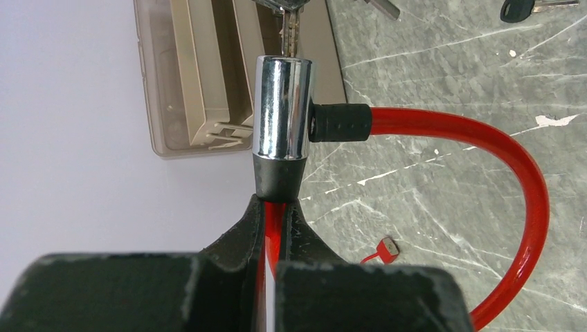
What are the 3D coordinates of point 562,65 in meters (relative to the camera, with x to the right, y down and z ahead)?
(0.261, -0.099, 0.286)

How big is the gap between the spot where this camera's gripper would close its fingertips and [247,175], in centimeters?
63.0

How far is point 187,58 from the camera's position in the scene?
0.670 m

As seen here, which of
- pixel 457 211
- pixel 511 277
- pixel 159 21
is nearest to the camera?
pixel 511 277

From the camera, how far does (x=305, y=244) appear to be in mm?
86

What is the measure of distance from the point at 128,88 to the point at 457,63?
66.5cm

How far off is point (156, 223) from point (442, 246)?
55.8 centimetres

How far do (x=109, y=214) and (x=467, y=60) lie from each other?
2.241 ft

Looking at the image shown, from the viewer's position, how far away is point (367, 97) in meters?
0.516

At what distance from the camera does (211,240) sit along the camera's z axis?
0.693m

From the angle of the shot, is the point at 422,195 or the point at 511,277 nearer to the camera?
the point at 511,277

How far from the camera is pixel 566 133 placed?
28.9 cm

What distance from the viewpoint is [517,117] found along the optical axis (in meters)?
0.323

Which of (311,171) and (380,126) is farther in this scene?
(311,171)

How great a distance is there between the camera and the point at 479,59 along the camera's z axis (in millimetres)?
350

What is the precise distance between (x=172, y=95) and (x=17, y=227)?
383 mm

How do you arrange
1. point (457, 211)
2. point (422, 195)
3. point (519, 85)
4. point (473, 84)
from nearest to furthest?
1. point (519, 85)
2. point (473, 84)
3. point (457, 211)
4. point (422, 195)

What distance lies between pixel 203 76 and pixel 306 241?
19.34 inches

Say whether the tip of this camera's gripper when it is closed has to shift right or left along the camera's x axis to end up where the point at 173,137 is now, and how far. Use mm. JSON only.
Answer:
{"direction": "left", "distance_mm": 250}

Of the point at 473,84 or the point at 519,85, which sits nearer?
the point at 519,85

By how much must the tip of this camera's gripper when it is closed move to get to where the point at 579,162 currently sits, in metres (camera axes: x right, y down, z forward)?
(0.280, -0.023, 0.133)

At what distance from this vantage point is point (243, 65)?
0.575 m

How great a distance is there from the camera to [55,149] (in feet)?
1.957

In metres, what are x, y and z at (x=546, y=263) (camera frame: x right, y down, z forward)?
(0.270, 0.102, 0.315)

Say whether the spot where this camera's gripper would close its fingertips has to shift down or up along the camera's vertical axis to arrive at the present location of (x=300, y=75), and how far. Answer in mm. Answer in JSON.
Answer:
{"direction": "up", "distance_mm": 52}

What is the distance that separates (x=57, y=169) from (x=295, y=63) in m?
0.676

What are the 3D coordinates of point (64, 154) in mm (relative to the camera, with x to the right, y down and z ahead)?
(-464, -27, 601)
